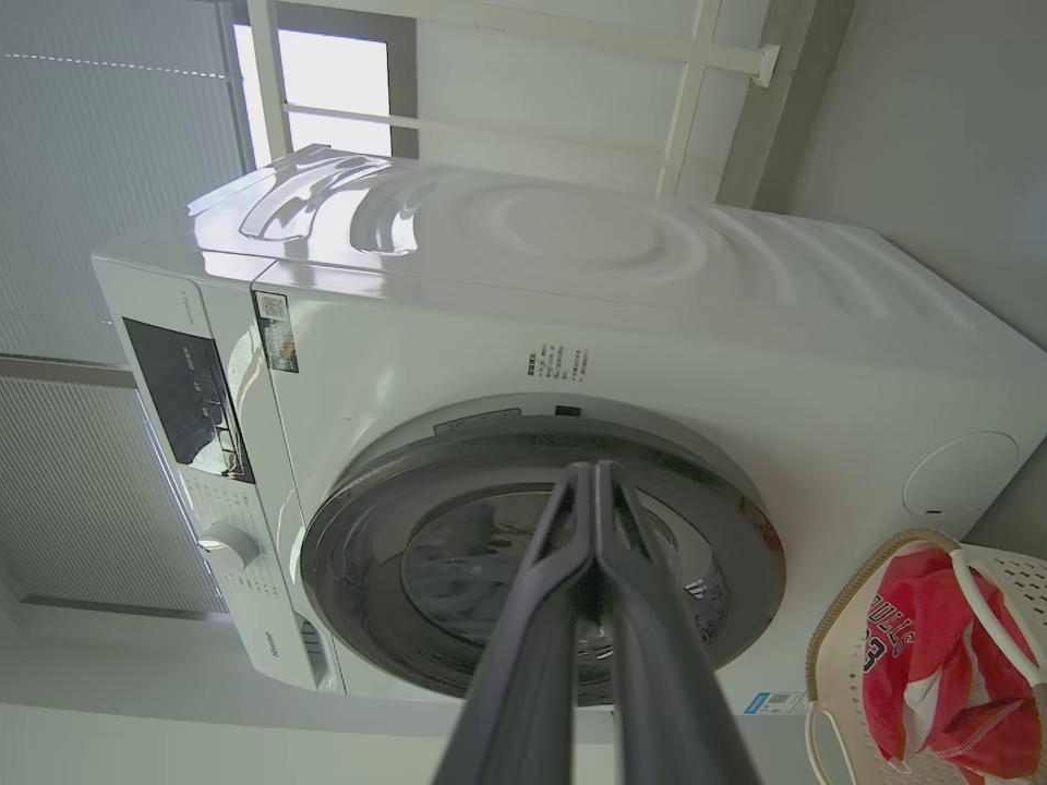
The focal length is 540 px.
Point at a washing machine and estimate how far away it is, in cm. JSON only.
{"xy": [416, 330], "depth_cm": 45.3}
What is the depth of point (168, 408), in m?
0.532
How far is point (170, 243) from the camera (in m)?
0.480
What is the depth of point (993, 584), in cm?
44.2
